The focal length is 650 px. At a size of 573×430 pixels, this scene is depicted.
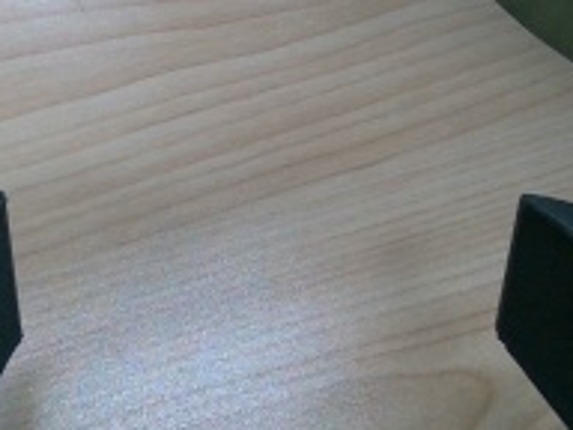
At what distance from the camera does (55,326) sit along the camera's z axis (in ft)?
0.382

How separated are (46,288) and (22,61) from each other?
66 mm

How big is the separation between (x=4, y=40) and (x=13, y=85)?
1.7cm

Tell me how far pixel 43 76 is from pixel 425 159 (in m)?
0.096

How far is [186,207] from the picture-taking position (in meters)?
0.140

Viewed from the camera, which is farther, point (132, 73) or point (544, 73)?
point (544, 73)

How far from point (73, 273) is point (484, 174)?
0.331 feet

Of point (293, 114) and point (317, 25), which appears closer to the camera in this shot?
point (293, 114)

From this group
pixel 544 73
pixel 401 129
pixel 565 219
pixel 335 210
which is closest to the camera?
pixel 565 219

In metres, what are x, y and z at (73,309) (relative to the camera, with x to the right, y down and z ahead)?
(-0.041, 0.018, 0.120)

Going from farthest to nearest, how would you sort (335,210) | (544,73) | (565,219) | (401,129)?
(544,73)
(401,129)
(335,210)
(565,219)

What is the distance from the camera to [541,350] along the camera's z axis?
98 mm

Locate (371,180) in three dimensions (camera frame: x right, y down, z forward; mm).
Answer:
(19, -8, 155)

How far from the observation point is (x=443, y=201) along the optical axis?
156 mm

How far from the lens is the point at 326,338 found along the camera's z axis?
0.417 ft

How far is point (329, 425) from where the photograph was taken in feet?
0.382

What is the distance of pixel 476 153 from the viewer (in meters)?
0.168

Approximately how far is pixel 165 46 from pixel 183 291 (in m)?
0.074

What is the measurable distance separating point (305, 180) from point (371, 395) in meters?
0.052

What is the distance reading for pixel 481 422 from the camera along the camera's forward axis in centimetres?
12.3

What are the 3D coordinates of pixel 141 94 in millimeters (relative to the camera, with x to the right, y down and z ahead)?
(-36, -30, 158)

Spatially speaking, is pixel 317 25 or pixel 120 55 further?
pixel 317 25

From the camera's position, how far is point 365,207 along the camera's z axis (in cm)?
15.0
